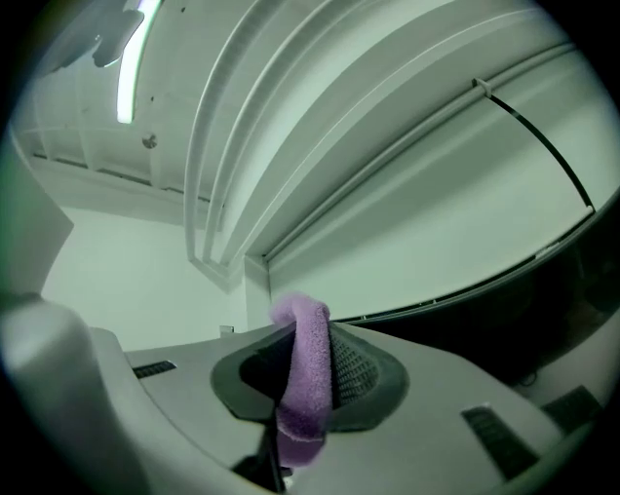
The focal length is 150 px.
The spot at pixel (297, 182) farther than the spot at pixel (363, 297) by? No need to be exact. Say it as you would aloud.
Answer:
one hundred twenty-one millimetres
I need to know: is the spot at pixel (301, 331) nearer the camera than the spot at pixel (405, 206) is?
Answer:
yes
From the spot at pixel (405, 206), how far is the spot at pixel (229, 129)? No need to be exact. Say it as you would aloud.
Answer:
two thousand two hundred thirteen millimetres
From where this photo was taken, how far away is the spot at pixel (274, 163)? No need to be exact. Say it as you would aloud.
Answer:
seven hundred ninety-nine millimetres
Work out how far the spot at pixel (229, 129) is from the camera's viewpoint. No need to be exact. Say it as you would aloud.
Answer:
one thousand four hundred ninety millimetres
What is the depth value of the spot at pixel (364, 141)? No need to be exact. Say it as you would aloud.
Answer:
five hundred thirty-four millimetres
